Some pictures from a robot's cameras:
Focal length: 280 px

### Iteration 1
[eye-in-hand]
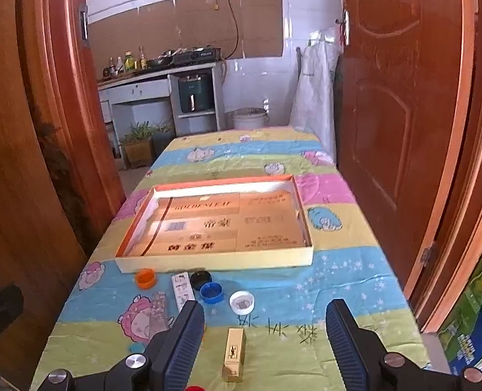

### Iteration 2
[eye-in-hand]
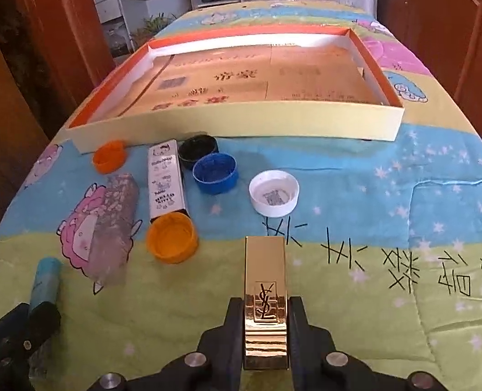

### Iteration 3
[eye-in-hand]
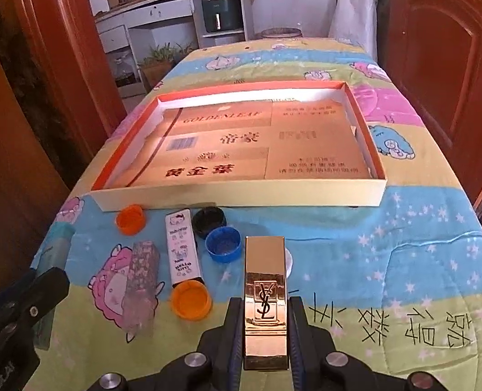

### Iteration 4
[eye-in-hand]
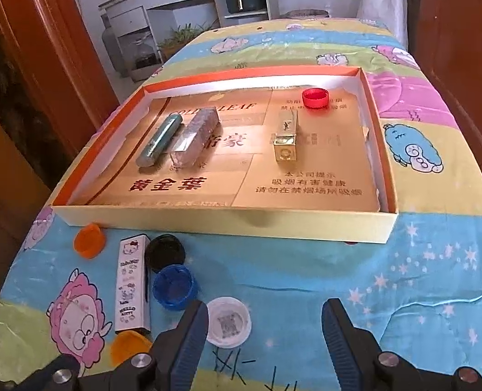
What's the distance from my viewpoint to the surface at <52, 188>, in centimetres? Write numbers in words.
Thirty-four centimetres
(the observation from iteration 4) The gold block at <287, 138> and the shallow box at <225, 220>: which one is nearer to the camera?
The shallow box
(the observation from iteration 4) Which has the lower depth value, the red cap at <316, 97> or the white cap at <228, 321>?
The white cap
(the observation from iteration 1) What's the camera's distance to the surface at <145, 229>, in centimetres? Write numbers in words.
Fifty centimetres
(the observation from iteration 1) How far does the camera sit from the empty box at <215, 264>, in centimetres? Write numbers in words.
Thirty-nine centimetres
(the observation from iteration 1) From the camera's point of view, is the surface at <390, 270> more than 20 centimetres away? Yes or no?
Yes
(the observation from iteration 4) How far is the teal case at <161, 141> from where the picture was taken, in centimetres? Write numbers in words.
Twenty-nine centimetres
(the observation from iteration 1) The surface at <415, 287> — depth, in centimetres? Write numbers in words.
Seventy-nine centimetres
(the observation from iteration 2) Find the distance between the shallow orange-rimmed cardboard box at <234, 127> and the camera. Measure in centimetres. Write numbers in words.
Twenty-two centimetres
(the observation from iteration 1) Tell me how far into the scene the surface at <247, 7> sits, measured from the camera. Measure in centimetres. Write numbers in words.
One hundred ninety-seven centimetres
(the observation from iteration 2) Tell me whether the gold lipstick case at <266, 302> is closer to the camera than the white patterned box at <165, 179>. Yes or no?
Yes
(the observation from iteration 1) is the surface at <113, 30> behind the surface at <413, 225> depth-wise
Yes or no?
Yes
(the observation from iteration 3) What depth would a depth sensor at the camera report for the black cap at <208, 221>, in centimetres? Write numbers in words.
Twenty-five centimetres
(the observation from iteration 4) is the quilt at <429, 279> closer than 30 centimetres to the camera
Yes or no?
Yes
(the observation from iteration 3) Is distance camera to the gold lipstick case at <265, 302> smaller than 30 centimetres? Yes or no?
Yes
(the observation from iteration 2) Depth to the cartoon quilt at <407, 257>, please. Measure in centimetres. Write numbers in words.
Fourteen centimetres
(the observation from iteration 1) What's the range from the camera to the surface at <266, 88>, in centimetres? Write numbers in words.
Two hundred twenty-nine centimetres
